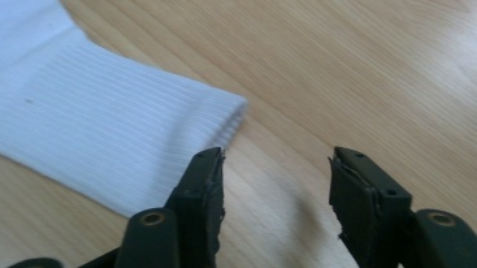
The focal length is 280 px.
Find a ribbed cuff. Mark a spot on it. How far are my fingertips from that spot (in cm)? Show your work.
Where the fingertips would meet: pixel (275, 169), depth ≈ 11.2 cm
Ribbed cuff: pixel (108, 120), depth ≈ 13.3 cm
Forward = object depth - fingertip depth = 13.3 - 11.2 = 2.1 cm
Right of the fingertips ≈ -7.7 cm
Down from the fingertips ≈ -2.2 cm
Distance = √(forward² + right² + down²) = √(2.1² + (-7.7)² + (-2.2)²) = 8.3 cm
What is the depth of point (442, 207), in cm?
13.0
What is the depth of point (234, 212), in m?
0.124
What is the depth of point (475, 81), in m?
0.162
